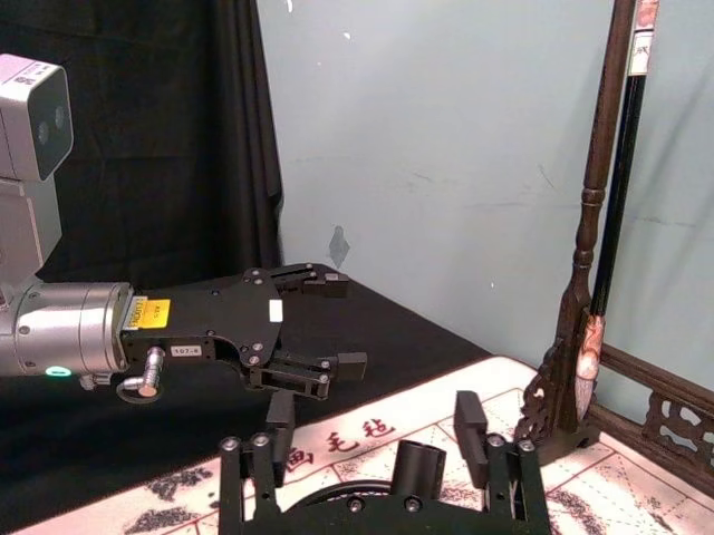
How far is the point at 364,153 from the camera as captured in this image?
651 mm

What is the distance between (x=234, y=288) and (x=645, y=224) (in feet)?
1.056

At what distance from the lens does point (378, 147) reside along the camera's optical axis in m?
0.621

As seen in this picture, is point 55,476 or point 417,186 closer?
point 55,476

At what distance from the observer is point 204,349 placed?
27.0cm

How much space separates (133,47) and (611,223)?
80.4 cm

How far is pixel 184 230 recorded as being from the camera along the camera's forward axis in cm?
86.9

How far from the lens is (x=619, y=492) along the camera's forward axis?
1.006ft

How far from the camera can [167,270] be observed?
868 millimetres

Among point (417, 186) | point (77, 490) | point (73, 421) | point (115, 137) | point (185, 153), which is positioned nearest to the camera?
point (77, 490)

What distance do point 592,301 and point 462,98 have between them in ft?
0.988

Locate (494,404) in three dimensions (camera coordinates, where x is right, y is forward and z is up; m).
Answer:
(0.130, 0.406, -0.127)

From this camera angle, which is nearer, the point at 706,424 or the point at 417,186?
the point at 706,424

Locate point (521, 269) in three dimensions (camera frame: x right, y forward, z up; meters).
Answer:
(0.175, 0.460, -0.001)

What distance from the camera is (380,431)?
1.231 feet

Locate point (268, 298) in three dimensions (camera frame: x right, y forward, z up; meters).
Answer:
(-0.058, 0.298, -0.021)

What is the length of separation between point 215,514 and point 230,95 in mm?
726

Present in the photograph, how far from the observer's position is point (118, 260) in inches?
31.89

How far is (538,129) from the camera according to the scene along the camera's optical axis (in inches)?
16.39

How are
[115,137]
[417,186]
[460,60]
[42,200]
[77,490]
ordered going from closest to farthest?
[42,200] → [77,490] → [460,60] → [417,186] → [115,137]

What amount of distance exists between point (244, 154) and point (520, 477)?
2.673ft

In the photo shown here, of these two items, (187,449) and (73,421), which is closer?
(187,449)

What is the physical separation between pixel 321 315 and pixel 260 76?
513mm
